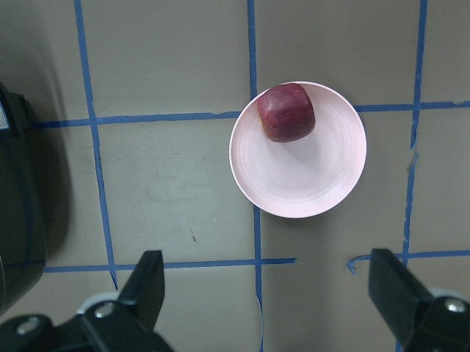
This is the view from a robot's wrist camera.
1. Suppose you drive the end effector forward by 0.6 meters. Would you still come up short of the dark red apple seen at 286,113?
No
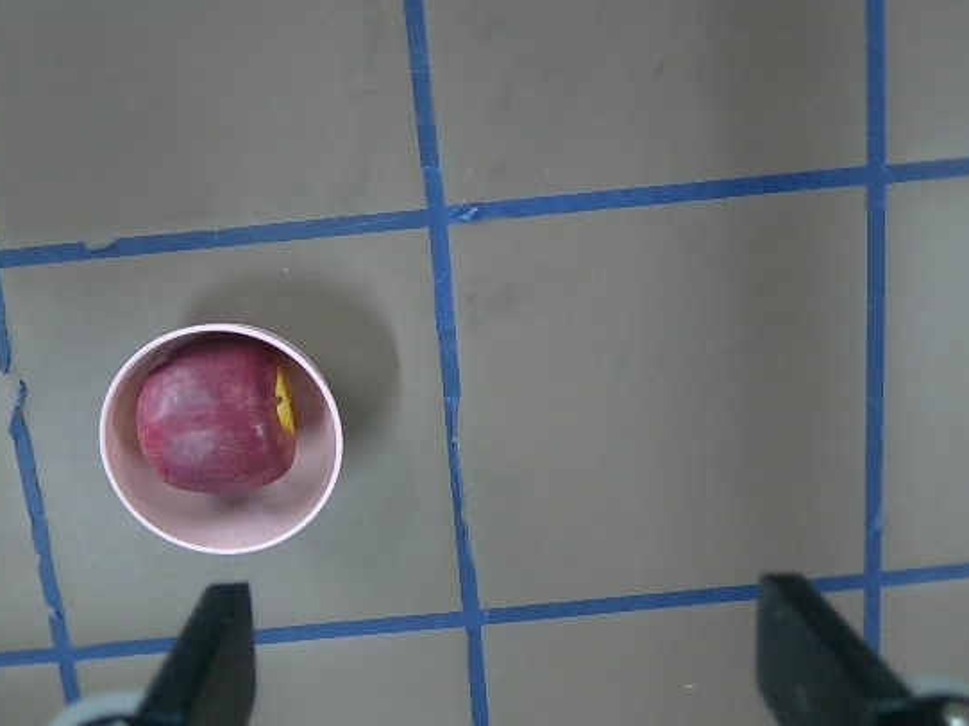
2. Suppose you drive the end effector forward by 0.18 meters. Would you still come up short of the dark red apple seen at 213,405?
Yes
